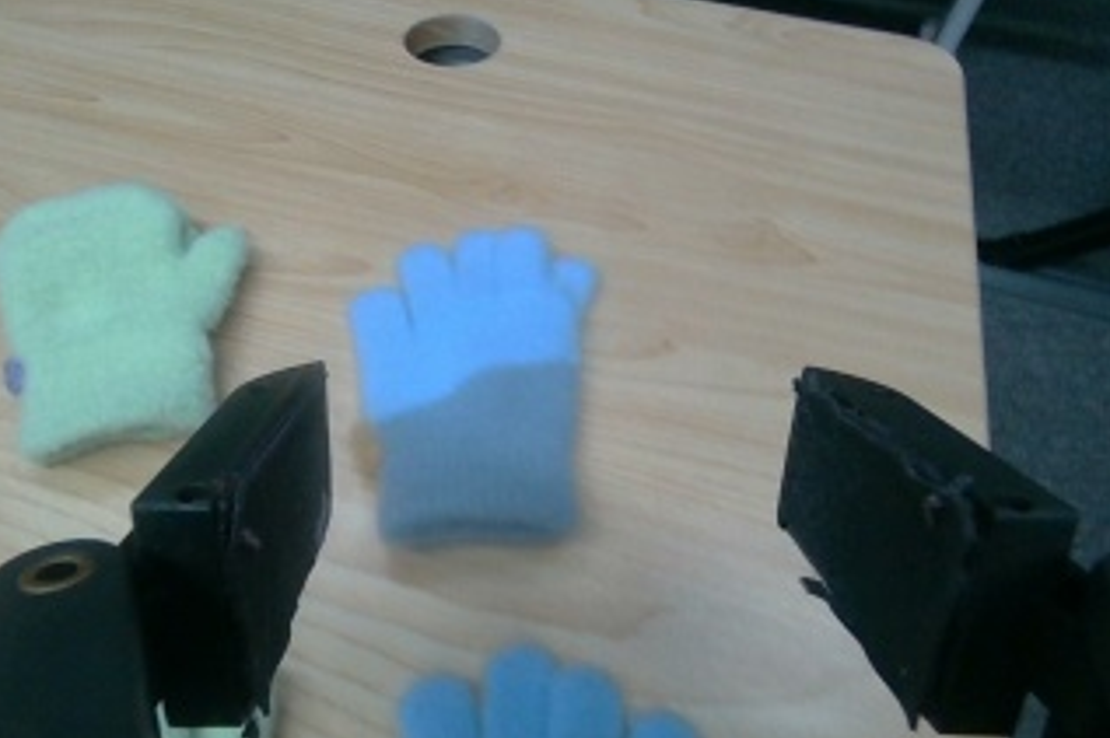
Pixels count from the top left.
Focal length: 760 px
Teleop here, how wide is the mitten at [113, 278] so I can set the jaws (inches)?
About 2.9 inches.
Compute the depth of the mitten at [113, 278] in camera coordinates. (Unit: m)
About 0.260 meters.
